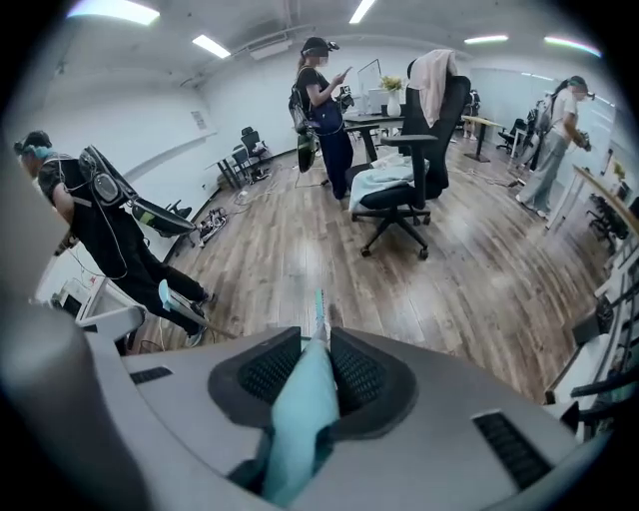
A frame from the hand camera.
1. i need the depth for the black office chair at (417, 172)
Approx. 54.0 cm.
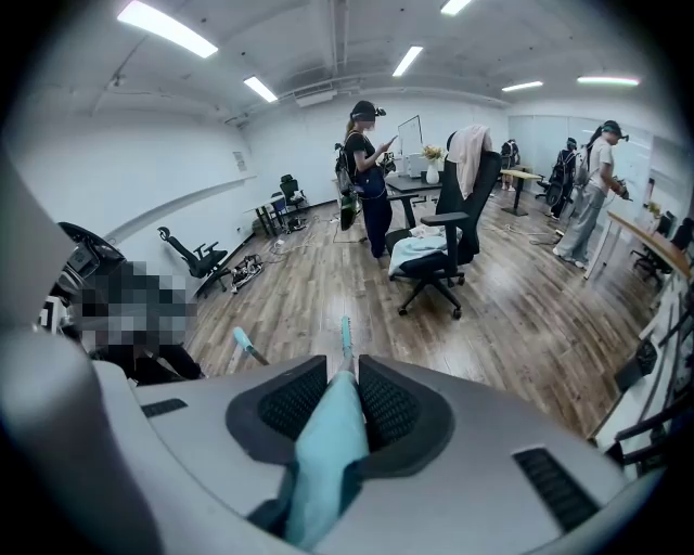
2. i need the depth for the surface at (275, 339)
Approx. 125.4 cm.
